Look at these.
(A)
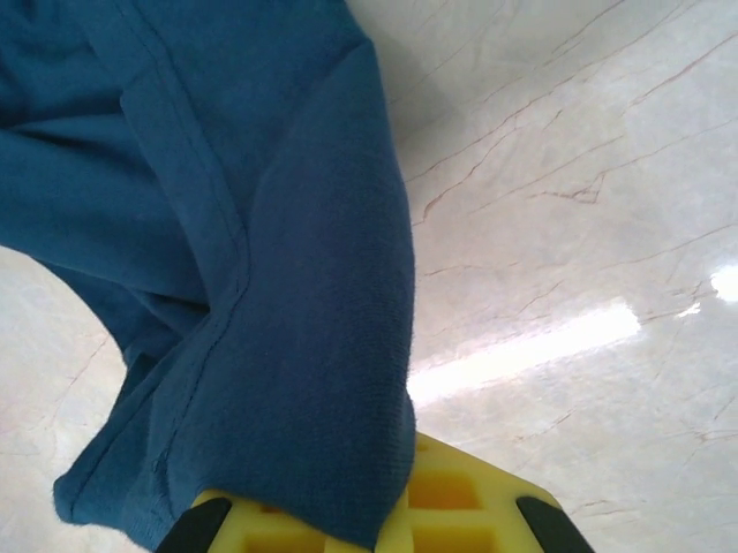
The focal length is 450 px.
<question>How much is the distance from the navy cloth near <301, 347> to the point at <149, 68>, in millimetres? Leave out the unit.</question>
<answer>147</answer>
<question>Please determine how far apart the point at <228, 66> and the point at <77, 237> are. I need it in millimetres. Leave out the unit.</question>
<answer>115</answer>
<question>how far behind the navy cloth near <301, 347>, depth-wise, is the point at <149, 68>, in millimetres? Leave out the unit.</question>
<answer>83</answer>
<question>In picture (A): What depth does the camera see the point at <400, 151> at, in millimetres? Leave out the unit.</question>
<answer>164</answer>
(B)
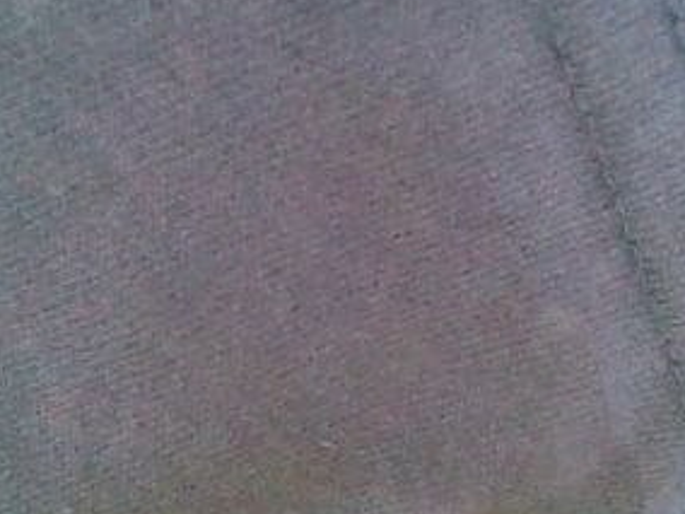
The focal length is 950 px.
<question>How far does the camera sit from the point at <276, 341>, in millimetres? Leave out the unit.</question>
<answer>65</answer>
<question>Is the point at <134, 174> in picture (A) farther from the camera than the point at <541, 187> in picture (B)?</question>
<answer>yes</answer>
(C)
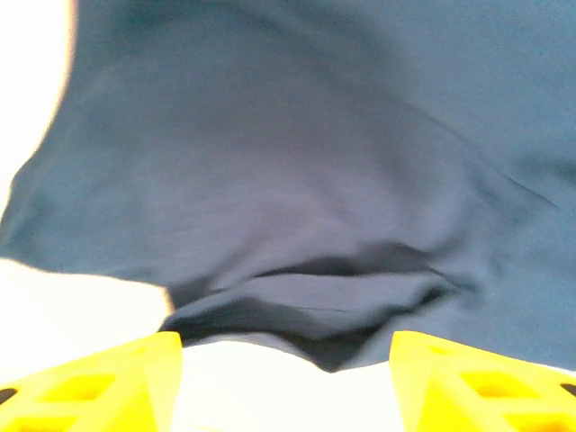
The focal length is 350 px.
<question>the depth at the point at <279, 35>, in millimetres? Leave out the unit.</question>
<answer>162</answer>
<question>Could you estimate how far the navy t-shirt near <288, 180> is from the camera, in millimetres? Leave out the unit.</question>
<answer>176</answer>
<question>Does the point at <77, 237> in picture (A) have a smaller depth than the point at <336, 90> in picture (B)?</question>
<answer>no</answer>
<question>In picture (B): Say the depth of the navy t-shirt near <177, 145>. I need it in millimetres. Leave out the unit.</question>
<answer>59</answer>
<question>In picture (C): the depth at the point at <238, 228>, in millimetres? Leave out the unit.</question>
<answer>182</answer>
